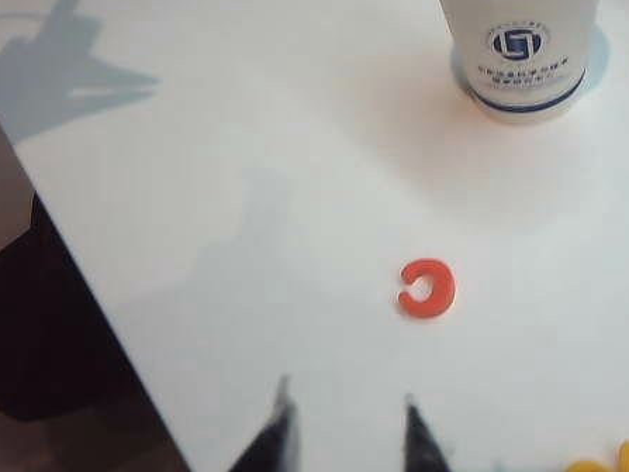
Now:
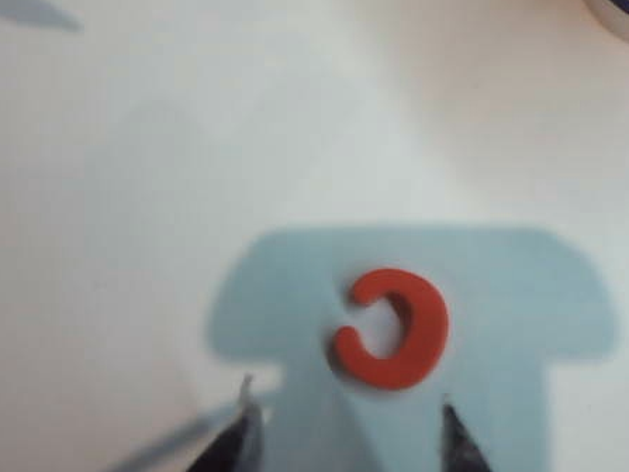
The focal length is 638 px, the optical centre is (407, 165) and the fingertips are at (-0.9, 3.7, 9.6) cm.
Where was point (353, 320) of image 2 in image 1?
[405, 288]
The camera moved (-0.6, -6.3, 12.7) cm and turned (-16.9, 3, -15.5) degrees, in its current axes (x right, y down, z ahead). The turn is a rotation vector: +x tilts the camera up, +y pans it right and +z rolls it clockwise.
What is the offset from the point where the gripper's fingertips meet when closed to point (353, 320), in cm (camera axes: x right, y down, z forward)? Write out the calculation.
In image 1: (405, 288)
Lens distortion: small
Without the rotation = (405, 288) rotated by (16.9, -3, 15.5) degrees = (365, 91)
Parallax in y = 91 − 320 = -229 px
Pixels from centre = 91 − 165 = -74 px
Depth = (focal length × move down − pixels from centre × move ahead) / parallax = (638 × (-6.3) − (-74) × 12.7) / (-229) = (-4019.4 − (-939.8)) / (-229) = -3079.6 / (-229) = 13.4 cm
Right of the camera = (x − centre x) × depth / focal length = (353 − 407) × 13.4 / 638 = -1.1 cm
Down from the camera = (y − centre y) × depth / focal length = (320 − 165) × 13.4 / 638 = 3.3 cm
From the fingertips = (right, down, depth) − fingertips = (-1.1, 3.3, 13.4) − (-0.9, 3.7, 9.6) = (-0.2, -0.4, 3.8) cm
Between the fingers? no
